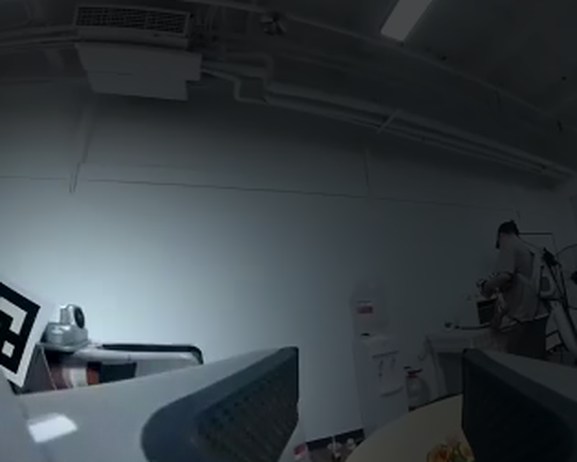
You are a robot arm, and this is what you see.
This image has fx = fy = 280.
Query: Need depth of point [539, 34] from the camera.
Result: About 1.81 metres
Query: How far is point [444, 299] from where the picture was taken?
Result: About 2.46 metres
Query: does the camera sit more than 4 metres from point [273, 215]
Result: No
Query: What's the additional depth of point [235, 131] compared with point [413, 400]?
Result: About 0.64 metres
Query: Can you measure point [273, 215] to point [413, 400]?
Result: About 1.93 metres
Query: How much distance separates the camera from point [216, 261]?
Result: About 2.25 metres
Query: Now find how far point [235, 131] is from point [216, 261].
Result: About 1.18 metres
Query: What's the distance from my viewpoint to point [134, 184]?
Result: About 2.28 metres
